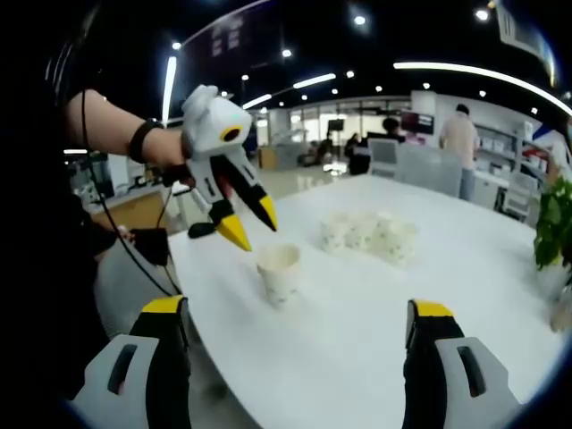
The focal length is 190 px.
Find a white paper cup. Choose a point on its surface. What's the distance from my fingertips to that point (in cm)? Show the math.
Where the fingertips would meet: pixel (311, 295), depth ≈ 12.8 cm
White paper cup: pixel (279, 261), depth ≈ 30.4 cm
Forward = object depth − fingertip depth = 30.4 − 12.8 = 17.6 cm
Right of the fingertips ≈ -3.8 cm
Down from the fingertips ≈ 1.6 cm
Distance = √(forward² + right² + down²) = √(17.6² + (-3.8)² + 1.6²) = 18.1 cm
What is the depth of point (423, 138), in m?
2.384
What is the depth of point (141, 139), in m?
0.182
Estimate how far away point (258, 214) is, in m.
0.251
